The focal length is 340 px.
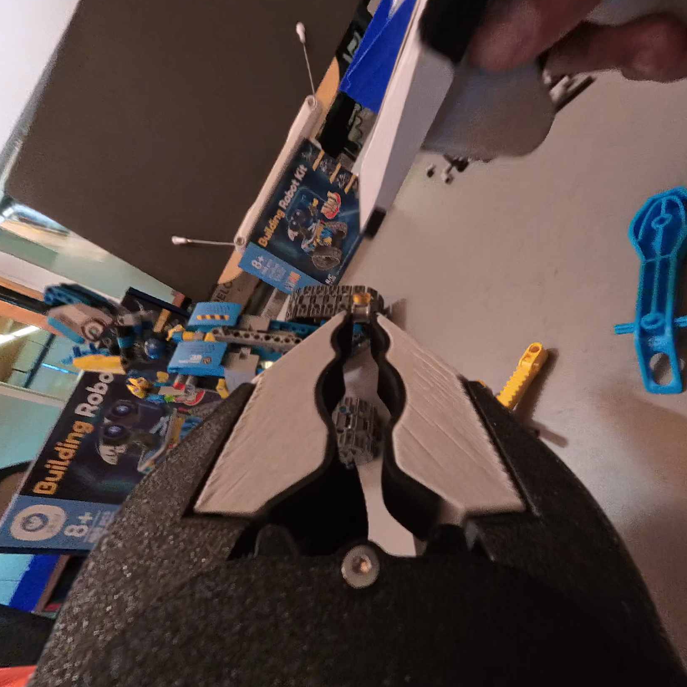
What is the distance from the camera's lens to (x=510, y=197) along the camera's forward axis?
25.2cm

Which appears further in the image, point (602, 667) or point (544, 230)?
point (544, 230)

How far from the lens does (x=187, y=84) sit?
0.44 meters

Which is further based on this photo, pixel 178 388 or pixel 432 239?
pixel 432 239

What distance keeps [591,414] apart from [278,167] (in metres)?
0.42

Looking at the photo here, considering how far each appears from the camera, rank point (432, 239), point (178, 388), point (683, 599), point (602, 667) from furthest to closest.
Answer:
1. point (432, 239)
2. point (178, 388)
3. point (683, 599)
4. point (602, 667)

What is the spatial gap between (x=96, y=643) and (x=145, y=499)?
0.02 m

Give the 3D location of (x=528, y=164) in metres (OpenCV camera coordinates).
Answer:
(0.142, -0.137, 0.250)

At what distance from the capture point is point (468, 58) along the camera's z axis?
106 millimetres

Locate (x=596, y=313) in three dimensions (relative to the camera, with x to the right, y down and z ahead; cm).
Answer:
(12.8, -1.5, 16.2)

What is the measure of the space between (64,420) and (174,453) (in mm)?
440

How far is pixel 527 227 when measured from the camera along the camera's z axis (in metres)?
0.22

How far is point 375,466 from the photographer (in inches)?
10.05

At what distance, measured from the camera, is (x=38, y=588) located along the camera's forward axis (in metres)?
1.68

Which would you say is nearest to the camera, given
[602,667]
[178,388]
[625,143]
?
[602,667]

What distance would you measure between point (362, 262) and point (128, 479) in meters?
0.41

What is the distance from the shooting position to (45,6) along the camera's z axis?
2856 mm

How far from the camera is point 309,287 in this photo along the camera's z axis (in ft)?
1.08

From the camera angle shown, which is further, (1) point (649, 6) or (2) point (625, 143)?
(2) point (625, 143)

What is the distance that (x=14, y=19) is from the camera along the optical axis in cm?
280.6

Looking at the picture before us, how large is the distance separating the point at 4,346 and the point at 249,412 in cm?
532.4

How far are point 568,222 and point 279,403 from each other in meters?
0.21

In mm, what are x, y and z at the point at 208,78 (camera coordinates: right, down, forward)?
(-164, -326, 433)
